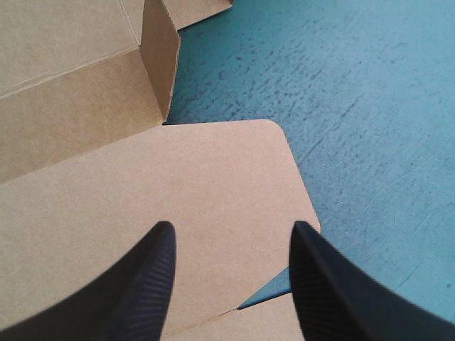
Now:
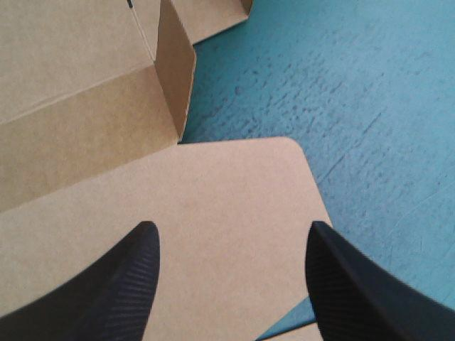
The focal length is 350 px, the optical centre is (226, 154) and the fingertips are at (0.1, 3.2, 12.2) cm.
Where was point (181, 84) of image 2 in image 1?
[166, 68]
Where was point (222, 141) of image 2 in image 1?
[206, 123]
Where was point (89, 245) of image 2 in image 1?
[75, 220]
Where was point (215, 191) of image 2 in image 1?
[199, 170]
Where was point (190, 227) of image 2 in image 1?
[174, 204]
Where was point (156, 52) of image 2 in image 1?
[141, 36]
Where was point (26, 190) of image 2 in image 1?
[11, 167]
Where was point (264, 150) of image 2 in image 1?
[246, 131]
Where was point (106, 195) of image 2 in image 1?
[91, 173]
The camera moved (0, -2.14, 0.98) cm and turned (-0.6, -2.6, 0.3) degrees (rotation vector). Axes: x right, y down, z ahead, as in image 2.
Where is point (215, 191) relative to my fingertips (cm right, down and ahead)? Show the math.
Same point in image 1: (199, 170)
Lens distortion: small
Without the rotation = (199, 170) rotated by (0.6, 2.6, -0.3) degrees = (215, 166)
Parallax in y = 166 − 191 = -25 px
Pixels from centre = 166 − 154 = 12 px
Depth = (focal length × move down − pixels from centre × move ahead) / parallax = (350 × (-2.14) − 12 × 0.98) / (-25) = (-749 − 11.76) / (-25) = -760.76 / (-25) = 30.4 cm
Right of the camera = (x − centre x) × depth / focal length = (215 − 226) × 30.4 / 350 = -1.0 cm
Down from the camera = (y − centre y) × depth / focal length = (191 − 154) × 30.4 / 350 = 3.2 cm
Offset = (right, down, depth) − fingertips = (-1.0, 3.2, 30.4) − (0.1, 3.2, 12.2) = (-1.1, 0.0, 18.2) cm
Between the fingers? no
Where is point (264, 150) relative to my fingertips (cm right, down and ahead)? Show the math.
Same point in image 1: (246, 131)
Lens distortion: small
Without the rotation = (246, 131) rotated by (0.6, 2.6, -0.3) degrees = (262, 127)
Parallax in y = 127 − 150 = -23 px
Pixels from centre = 127 − 154 = -27 px
Depth = (focal length × move down − pixels from centre × move ahead) / parallax = (350 × (-2.14) − (-27) × 0.98) / (-23) = (-749 − (-26.46)) / (-23) = -722.54 / (-23) = 31.4 cm
Right of the camera = (x − centre x) × depth / focal length = (264 − 226) × 31.4 / 350 = 3.4 cm
Down from the camera = (y − centre y) × depth / focal length = (150 − 154) × 31.4 / 350 = -0.4 cm
Offset = (right, down, depth) − fingertips = (3.4, -0.4, 31.4) − (0.1, 3.2, 12.2) = (3.3, -3.6, 19.2) cm
Between the fingers? no
